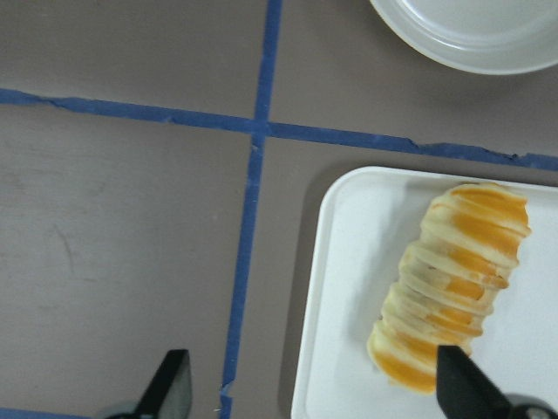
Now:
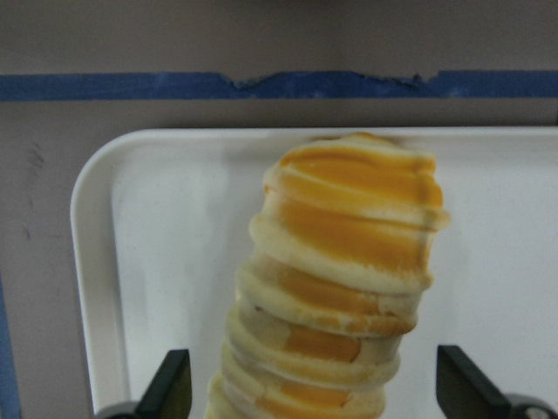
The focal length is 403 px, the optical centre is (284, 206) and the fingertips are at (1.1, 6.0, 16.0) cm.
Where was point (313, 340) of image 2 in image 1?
[462, 286]
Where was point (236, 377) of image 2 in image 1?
[411, 304]
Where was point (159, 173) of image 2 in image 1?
[368, 190]
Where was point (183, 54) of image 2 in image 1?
[392, 126]
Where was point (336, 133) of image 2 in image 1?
[476, 180]
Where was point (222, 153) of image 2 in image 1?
[405, 183]
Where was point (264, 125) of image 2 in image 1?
[433, 171]
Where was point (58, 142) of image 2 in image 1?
[313, 165]
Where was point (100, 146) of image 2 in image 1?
[348, 171]
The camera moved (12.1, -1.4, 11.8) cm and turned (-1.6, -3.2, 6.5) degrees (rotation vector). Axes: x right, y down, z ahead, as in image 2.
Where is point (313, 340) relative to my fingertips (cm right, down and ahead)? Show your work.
In image 1: (462, 286)
Lens distortion: small
Corrected for the turn = (462, 286) rotated by (1.6, 3.2, -6.5) degrees = (496, 254)
Shift in x = 496 - 313 = 183 px
Pixels from centre = 496 - 284 = 212 px
Depth = (focal length * move right - pixels from centre * move ahead) / shift = (403 * 12.1 - 212 * 11.8) / 183 = (4876.3 - 2501.6) / 183 = 2374.7 / 183 = 13.0 cm
Right of the camera = (x - centre x) * depth / focal length = (313 - 284) * 13.0 / 403 = 0.9 cm
Down from the camera = (y - centre y) * depth / focal length = (340 - 206) * 13.0 / 403 = 4.3 cm
Offset = (right, down, depth) - fingertips = (0.9, 4.3, 13.0) - (1.1, 6.0, 16.0) = (-0.2, -1.7, -3.0) cm
Between the fingers? no
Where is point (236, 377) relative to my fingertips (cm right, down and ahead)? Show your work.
In image 1: (411, 304)
Lens distortion: small
Corrected for the turn = (411, 304) rotated by (1.6, 3.2, -6.5) degrees = (445, 278)
Shift in x = 445 - 236 = 209 px
Pixels from centre = 445 - 284 = 161 px
Depth = (focal length * move right - pixels from centre * move ahead) / shift = (403 * 12.1 - 161 * 11.8) / 209 = (4876.3 - 1899.8) / 209 = 2976.5 / 209 = 14.2 cm
Right of the camera = (x - centre x) * depth / focal length = (236 - 284) * 14.2 / 403 = -1.7 cm
Down from the camera = (y - centre y) * depth / focal length = (377 - 206) * 14.2 / 403 = 6.0 cm
Offset = (right, down, depth) - fingertips = (-1.7, 6.0, 14.2) - (1.1, 6.0, 16.0) = (-2.8, 0.0, -1.8) cm
Between the fingers? maybe
